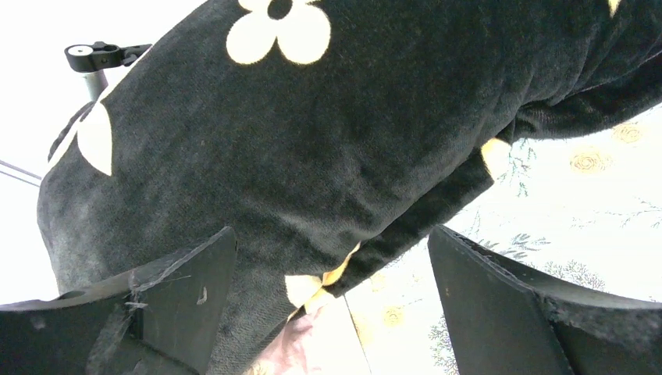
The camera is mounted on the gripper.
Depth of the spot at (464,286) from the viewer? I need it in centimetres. 10.8
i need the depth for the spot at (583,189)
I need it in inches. 11.8
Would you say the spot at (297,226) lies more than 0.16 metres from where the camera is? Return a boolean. true
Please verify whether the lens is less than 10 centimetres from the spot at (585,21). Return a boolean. false
